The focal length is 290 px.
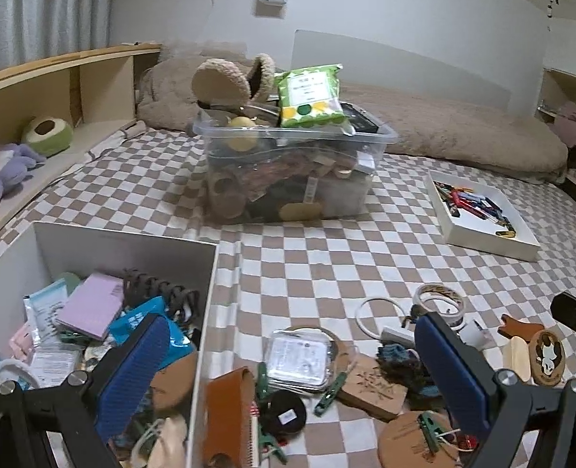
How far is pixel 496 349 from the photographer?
339 mm

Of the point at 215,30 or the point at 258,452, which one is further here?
the point at 215,30

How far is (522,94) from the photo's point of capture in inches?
43.22

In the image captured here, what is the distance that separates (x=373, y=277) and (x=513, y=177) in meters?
1.040

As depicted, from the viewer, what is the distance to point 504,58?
3.283 ft

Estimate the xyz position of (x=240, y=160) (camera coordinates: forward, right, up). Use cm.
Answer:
(49.1, -8.3, 12.6)

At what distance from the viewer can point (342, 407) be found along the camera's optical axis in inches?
10.95

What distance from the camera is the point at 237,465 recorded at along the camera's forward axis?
0.185m

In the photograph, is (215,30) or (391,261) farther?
(215,30)

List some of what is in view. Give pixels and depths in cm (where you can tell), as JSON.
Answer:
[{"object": "purple card", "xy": [92, 305], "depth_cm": 26.5}, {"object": "brown leather case", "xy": [226, 415], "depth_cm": 22.7}, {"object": "blue packet", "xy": [152, 308]}, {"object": "clear packet", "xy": [298, 358]}, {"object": "clear bin", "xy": [293, 171]}, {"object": "white box", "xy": [207, 286]}]

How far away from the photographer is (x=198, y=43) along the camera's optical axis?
975 mm

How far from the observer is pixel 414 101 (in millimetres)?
1007

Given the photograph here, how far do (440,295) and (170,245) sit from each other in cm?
41.4

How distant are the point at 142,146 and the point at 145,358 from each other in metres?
0.840

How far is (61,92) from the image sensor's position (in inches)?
28.42

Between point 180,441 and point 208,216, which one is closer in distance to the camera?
point 180,441

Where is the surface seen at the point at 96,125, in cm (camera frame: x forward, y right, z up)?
(86.2, -70.7, 40.0)

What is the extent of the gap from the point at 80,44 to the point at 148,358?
4.285 ft
